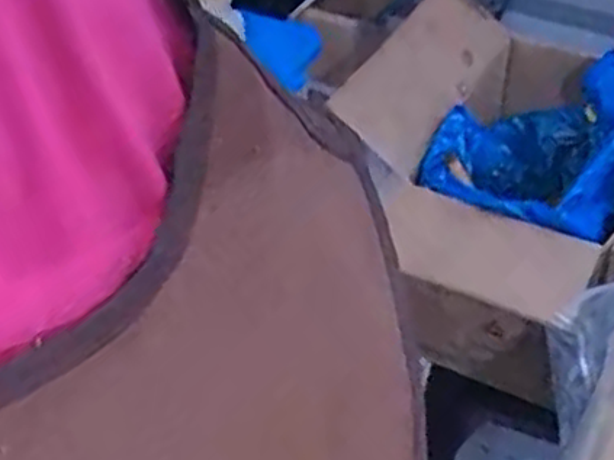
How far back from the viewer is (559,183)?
111.8 cm

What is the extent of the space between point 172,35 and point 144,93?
0.019 m

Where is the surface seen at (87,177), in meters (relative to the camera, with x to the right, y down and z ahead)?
(-0.047, -0.011, 0.200)

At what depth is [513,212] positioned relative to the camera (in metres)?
0.891

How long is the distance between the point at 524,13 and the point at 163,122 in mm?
2073

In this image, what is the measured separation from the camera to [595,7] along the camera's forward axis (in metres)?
1.961

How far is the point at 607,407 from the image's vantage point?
707 millimetres

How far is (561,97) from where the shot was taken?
1113 mm

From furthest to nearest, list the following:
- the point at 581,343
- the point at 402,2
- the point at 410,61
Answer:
the point at 402,2 → the point at 410,61 → the point at 581,343

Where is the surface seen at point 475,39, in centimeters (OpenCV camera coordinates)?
(19.8, -22.4, 106.8)

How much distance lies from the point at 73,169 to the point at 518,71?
1086 millimetres

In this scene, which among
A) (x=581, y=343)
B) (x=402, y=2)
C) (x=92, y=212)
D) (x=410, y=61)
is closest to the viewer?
(x=92, y=212)

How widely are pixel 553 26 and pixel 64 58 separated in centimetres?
201.8

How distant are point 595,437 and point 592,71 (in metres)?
0.498

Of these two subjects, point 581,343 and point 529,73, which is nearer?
point 581,343

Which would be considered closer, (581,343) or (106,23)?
(106,23)

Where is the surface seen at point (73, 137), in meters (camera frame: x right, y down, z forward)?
(-0.050, -0.020, 0.200)

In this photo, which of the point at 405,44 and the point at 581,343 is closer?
the point at 581,343

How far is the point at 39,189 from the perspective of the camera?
197 millimetres

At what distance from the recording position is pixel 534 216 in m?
0.880

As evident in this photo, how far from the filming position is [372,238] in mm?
302

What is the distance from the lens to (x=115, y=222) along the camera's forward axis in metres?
0.200

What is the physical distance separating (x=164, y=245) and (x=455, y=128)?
2.645 ft
